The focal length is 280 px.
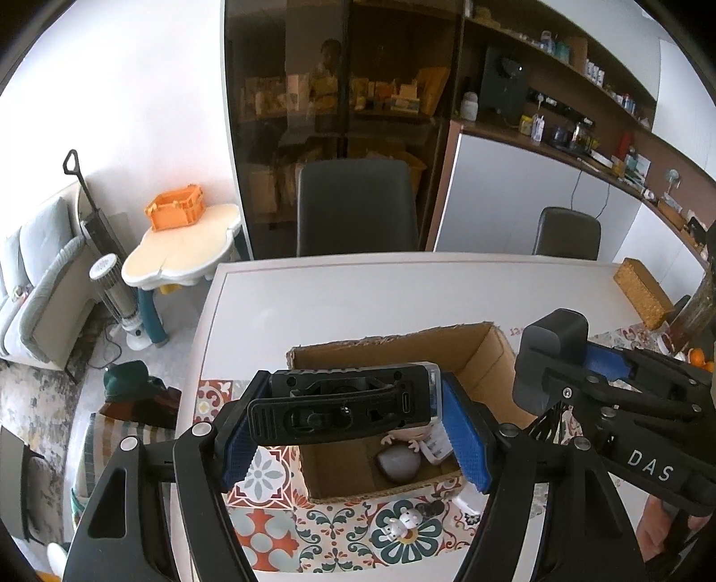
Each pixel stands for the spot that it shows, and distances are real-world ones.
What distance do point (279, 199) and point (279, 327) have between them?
0.884 meters

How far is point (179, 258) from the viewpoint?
0.977 m

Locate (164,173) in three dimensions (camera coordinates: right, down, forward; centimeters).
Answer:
(-103.0, -70.6, 110.1)

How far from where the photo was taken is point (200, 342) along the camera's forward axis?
0.431 meters

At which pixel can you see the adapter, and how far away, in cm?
(553,349), 10.7 cm

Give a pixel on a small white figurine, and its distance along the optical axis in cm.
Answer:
[403,526], 24.1 cm

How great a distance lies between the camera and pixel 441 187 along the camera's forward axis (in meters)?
1.026

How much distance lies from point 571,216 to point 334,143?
3.030 ft

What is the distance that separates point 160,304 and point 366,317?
1.532 metres

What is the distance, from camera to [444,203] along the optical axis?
102.5 cm

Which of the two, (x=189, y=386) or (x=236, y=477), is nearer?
(x=236, y=477)

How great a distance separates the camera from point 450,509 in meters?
0.268

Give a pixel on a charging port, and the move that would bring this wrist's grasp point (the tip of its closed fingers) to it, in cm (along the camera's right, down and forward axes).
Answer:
[407,398], offset (2.0, 0.0, -3.3)

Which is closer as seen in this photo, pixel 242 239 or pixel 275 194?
pixel 275 194

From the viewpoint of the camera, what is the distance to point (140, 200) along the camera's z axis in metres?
1.159

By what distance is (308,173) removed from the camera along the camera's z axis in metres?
0.745

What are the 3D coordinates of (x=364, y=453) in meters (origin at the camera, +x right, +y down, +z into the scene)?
(0.011, 0.190, 0.315)

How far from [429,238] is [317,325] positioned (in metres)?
0.919

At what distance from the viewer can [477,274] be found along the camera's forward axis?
586 mm

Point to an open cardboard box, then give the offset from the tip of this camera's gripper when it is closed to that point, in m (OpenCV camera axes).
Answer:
(488, 354), offset (0.161, 0.025, 0.171)

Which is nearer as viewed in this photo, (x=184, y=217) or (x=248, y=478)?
(x=248, y=478)

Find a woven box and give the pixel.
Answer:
(642,293)
